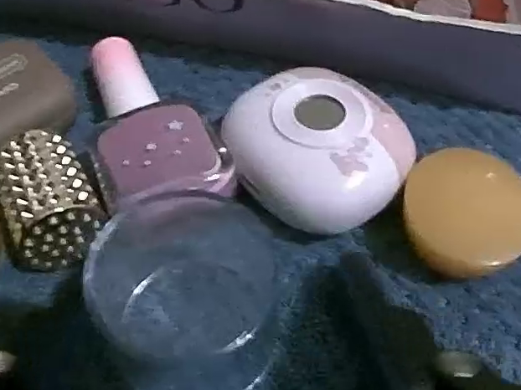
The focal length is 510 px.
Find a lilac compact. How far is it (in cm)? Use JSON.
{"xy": [317, 145], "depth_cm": 12.7}
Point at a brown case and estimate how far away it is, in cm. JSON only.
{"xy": [2, 103], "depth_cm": 15.3}
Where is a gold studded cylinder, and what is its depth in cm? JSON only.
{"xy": [49, 199], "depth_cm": 12.0}
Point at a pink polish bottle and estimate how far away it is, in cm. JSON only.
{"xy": [149, 141], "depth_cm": 13.8}
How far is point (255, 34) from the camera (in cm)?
17.3
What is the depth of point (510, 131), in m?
0.157
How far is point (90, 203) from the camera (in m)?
0.124
